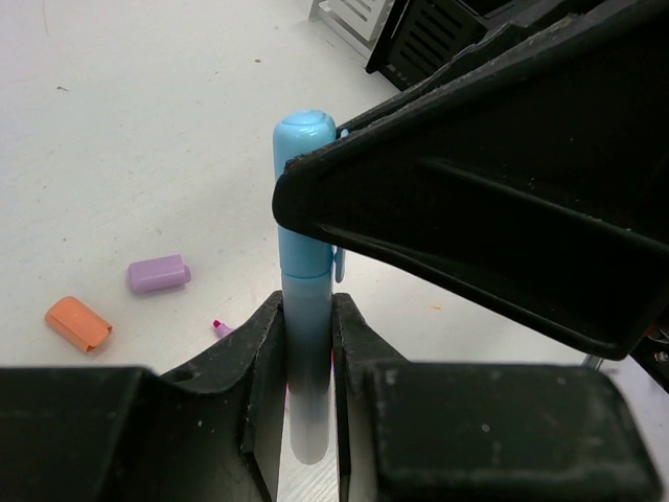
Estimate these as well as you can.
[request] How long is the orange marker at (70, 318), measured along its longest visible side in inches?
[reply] Approx. 1.7 inches
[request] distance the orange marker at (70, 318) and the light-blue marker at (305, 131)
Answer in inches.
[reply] Approx. 10.3 inches
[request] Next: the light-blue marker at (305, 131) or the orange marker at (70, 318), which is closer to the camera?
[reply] The light-blue marker
